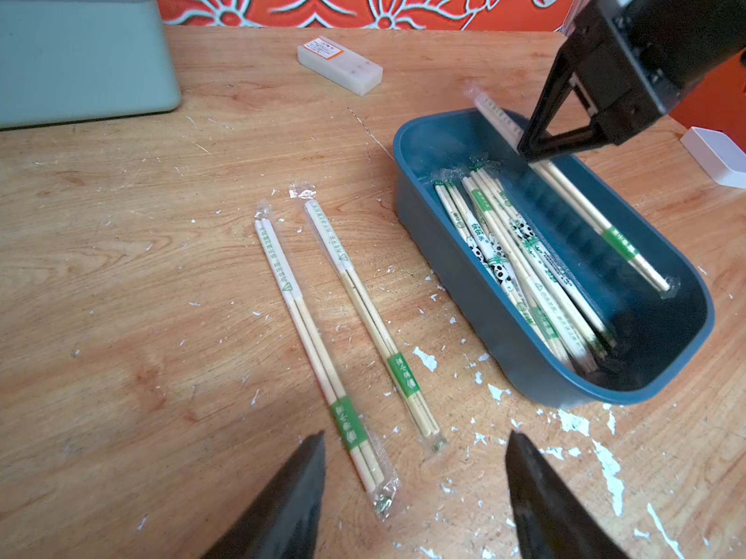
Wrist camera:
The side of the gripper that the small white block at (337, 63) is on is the left.
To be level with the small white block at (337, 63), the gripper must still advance 38.5 centimeters.
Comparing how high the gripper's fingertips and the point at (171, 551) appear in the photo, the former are higher.
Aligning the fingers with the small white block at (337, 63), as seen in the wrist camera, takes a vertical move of 12.7 centimeters up.
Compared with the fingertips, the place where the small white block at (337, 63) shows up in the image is higher.
